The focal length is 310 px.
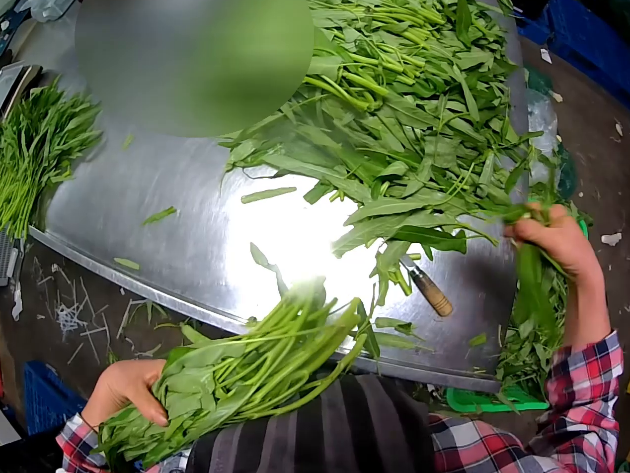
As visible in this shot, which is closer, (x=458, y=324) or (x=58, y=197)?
(x=458, y=324)

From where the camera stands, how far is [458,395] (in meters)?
0.625

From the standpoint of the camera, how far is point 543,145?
77.3 centimetres

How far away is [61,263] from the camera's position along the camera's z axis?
1320 mm

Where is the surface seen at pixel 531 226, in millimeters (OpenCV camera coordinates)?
(222, -11, 257)

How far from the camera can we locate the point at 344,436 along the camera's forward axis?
0.202 m

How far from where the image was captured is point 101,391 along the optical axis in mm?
253

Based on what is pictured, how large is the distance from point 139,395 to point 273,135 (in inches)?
17.72

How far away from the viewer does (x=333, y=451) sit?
0.182 m

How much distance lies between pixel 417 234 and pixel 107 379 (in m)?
0.481

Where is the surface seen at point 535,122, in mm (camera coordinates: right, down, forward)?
(751, -392, 793)

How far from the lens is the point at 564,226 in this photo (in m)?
0.242

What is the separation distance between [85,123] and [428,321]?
840mm

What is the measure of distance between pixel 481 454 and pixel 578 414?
148 mm

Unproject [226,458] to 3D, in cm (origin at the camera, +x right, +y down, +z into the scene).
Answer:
(-6.6, 16.2, 17.5)

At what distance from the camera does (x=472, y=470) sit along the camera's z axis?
153 millimetres

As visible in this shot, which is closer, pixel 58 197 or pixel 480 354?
pixel 480 354

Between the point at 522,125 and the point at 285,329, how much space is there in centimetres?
60.6

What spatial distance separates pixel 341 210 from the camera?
1.645 feet

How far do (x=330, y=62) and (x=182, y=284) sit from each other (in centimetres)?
43.3

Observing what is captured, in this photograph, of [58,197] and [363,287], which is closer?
[363,287]
